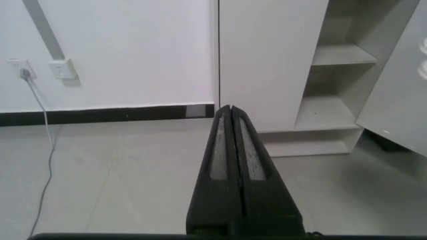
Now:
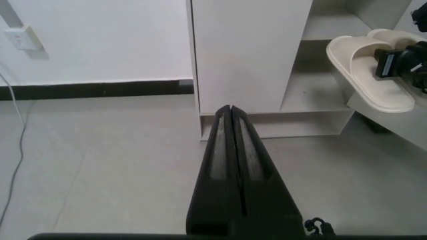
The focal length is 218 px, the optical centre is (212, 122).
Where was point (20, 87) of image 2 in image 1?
[53, 112]
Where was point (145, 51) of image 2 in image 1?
[167, 79]
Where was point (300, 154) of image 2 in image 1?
[315, 171]
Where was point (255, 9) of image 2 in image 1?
[272, 39]
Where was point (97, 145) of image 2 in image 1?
[121, 164]
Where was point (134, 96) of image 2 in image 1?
[155, 119]
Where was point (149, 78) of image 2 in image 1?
[169, 103]
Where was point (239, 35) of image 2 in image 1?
[258, 60]
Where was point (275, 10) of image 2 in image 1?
[288, 39]
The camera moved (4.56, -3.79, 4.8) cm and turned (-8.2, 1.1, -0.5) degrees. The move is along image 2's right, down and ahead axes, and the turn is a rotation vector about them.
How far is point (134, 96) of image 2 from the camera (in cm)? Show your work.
Same point in image 1: (155, 119)
Lens distortion: small
Without the rotation = (155, 119) rotated by (8.2, -1.1, 0.5) degrees = (150, 87)
Parallax in x = 150 - 134 = 16 px
Pixels from centre = 150 - 212 = -62 px
Depth = (focal length * move right - pixels from centre * move ahead) / parallax = (218 * 4.56 - (-62) * 4.8) / 16 = (994.08 - (-297.6)) / 16 = 1291.68 / 16 = 80.7 cm
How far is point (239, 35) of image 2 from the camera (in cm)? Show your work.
Same point in image 1: (258, 60)
Lens distortion: small
Without the rotation = (258, 60) rotated by (8.2, -1.1, 0.5) degrees = (257, 25)
Parallax in x = 257 - 239 = 18 px
Pixels from centre = 257 - 212 = 45 px
Depth = (focal length * move right - pixels from centre * move ahead) / parallax = (218 * 4.56 - 45 * 4.8) / 18 = (994.08 - 216) / 18 = 778.08 / 18 = 43.2 cm
